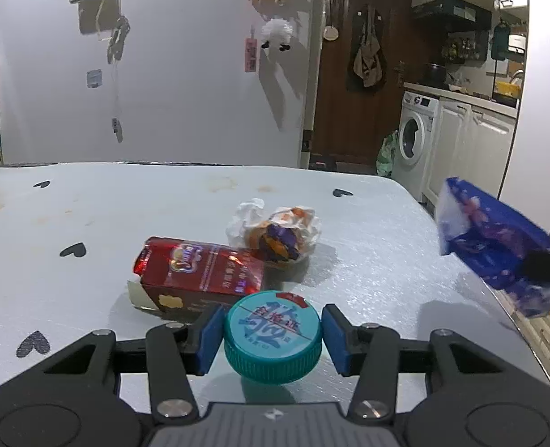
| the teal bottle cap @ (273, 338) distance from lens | 5 inches |
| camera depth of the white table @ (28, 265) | 9 inches |
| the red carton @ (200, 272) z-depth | 8 inches |
